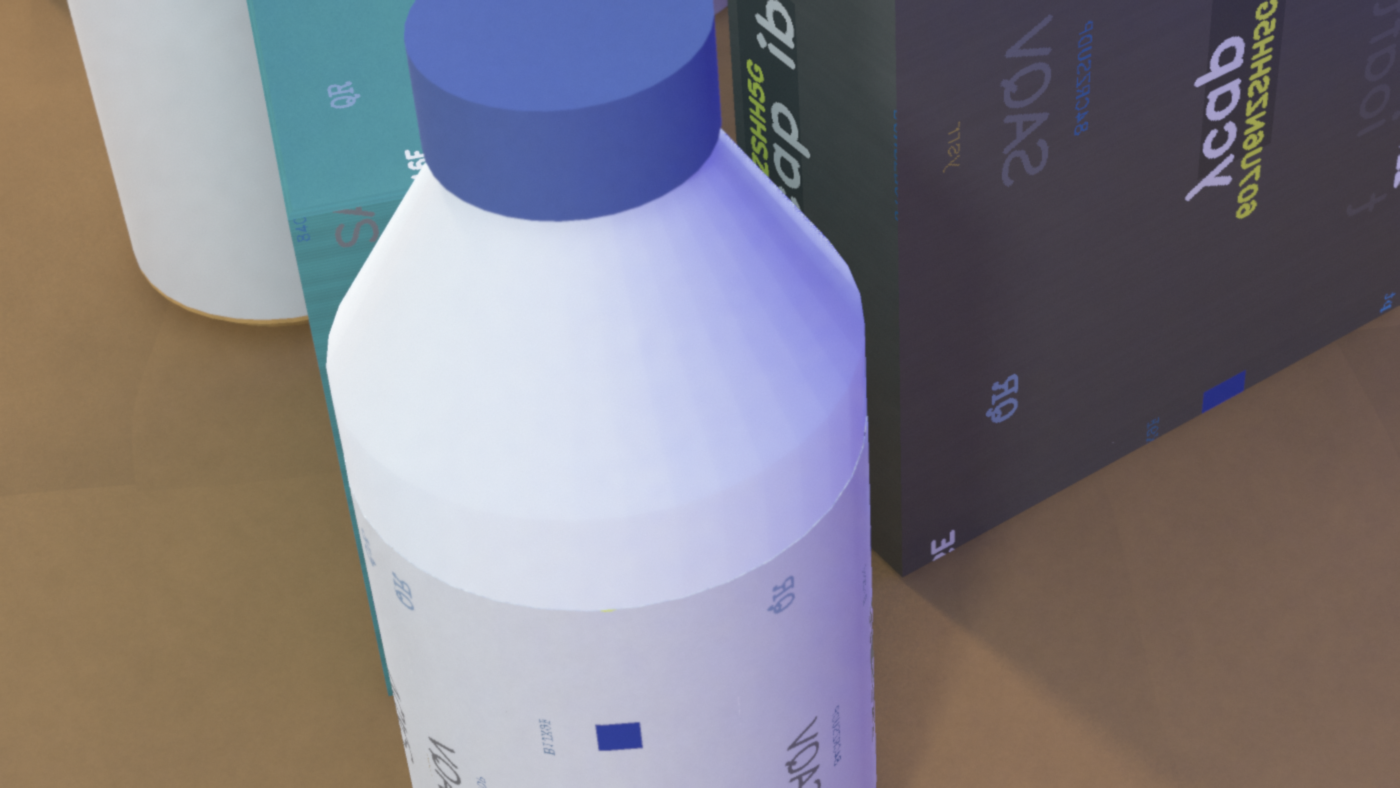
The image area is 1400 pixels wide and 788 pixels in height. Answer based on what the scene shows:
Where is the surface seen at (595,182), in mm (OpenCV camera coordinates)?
(-10, -20, 248)

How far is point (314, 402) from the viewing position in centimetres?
40.9

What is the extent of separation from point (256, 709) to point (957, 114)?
12.8cm

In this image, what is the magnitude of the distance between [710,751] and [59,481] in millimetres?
154

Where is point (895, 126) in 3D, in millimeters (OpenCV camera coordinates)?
(24, -33, 320)

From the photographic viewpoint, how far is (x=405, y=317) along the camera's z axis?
10.36 inches

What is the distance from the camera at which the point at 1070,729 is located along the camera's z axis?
1.153 feet

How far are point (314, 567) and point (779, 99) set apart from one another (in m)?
0.100

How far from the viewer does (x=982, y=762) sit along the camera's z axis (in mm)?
348

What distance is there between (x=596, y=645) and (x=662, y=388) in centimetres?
3.0

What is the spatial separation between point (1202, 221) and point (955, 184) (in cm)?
5.2

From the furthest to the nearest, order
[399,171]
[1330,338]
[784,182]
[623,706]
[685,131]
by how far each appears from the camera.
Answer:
[1330,338] > [784,182] > [399,171] > [623,706] > [685,131]

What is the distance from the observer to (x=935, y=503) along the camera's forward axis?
0.367m

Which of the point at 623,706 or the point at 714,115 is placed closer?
the point at 714,115

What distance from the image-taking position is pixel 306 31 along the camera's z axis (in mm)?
333

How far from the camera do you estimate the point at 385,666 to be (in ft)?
1.175

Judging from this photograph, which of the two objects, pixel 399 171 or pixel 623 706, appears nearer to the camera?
pixel 623 706

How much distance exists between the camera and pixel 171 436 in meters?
0.406

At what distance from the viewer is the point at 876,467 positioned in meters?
0.365

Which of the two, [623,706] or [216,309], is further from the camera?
[216,309]

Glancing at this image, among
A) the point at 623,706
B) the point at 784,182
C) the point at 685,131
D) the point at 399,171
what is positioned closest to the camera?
the point at 685,131

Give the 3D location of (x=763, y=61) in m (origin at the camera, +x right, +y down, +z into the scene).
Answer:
(0.008, -0.043, 0.342)

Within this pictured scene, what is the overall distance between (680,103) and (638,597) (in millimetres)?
52
